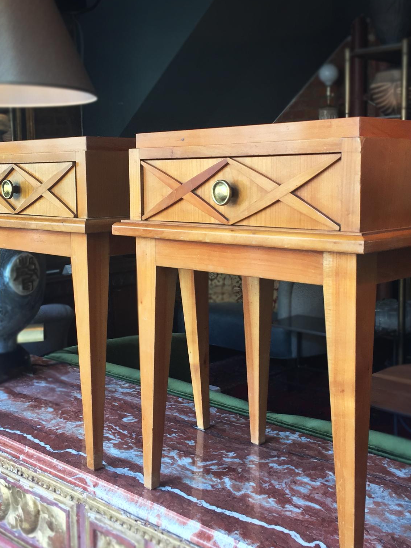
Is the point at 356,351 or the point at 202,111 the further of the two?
the point at 202,111

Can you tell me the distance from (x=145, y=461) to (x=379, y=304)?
3343mm

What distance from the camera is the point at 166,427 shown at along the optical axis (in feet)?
4.45

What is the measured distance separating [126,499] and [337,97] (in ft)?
13.5

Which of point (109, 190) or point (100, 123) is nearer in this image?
point (109, 190)

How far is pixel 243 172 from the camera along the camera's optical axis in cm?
89

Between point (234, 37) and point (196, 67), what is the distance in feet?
0.94

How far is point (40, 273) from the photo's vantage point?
5.34 feet

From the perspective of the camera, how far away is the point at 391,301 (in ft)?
13.5

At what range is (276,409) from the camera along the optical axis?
1.73 m

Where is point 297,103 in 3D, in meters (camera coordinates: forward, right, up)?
(4.73, 0.65, 1.21)

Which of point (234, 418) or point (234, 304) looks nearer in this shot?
point (234, 418)

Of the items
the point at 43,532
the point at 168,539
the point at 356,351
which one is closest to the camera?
the point at 356,351

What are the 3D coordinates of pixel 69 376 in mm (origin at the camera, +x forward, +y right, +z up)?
(1718, -350, -266)

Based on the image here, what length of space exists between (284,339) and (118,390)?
158 cm

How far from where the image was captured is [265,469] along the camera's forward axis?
114 cm

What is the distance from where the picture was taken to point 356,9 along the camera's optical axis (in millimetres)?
4530

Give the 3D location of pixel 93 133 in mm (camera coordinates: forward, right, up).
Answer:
(3416, -571, 716)

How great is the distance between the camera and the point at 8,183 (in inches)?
50.4

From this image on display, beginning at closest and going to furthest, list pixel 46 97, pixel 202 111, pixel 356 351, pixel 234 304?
pixel 356 351
pixel 46 97
pixel 234 304
pixel 202 111

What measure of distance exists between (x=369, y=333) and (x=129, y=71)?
3.50 m

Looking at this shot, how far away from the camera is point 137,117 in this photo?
3.97 meters

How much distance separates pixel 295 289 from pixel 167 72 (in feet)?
5.27
